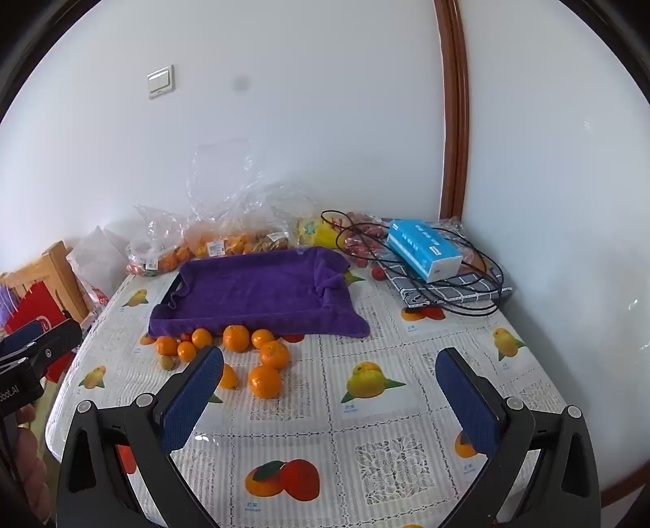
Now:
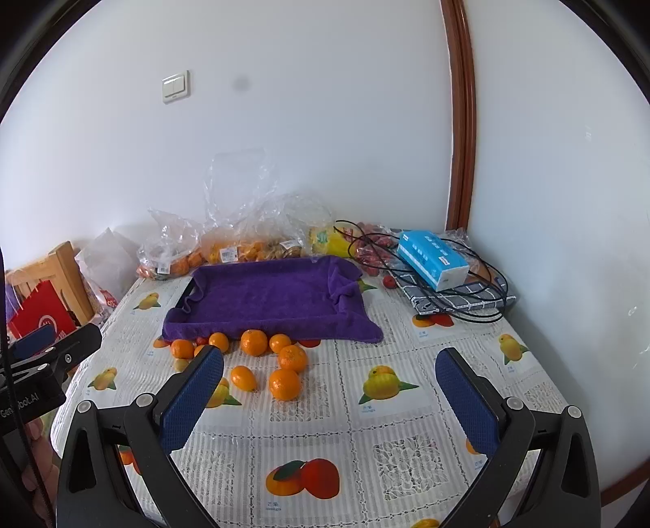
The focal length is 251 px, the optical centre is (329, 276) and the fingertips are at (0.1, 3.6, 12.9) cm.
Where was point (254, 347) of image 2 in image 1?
[235, 342]
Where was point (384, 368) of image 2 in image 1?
[370, 364]
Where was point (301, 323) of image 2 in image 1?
[284, 318]
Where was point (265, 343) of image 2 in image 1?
[247, 339]
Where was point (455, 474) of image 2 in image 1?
[442, 479]
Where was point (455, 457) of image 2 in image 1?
[443, 460]
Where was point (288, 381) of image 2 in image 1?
[268, 379]
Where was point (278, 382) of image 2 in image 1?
[257, 380]
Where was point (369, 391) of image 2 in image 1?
[352, 389]
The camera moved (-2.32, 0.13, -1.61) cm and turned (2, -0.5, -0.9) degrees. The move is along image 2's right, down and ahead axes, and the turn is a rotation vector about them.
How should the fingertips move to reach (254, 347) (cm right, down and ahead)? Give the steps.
In image 1: (235, 342)
Lens distortion: too large to triangulate
Depth by eye ≈ 35.7 cm
Right of the camera ≈ -11.5 cm
Down from the camera ≈ 10.7 cm
Offset = (right, down, depth) - fingertips = (-11.5, 10.7, 35.7) - (0.1, 3.6, 12.9) = (-11.6, 7.1, 22.8) cm
Between the fingers? no
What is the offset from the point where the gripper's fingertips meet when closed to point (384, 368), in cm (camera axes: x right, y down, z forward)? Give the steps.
In image 1: (370, 364)
Lens distortion: too large to triangulate
Depth by eye ≈ 34.5 cm
Right of the camera ≈ 8.1 cm
Down from the camera ≈ 13.5 cm
Offset = (right, down, depth) - fingertips = (8.1, 13.5, 34.5) - (0.1, 3.6, 12.9) = (8.0, 9.9, 21.6) cm
Between the fingers? no
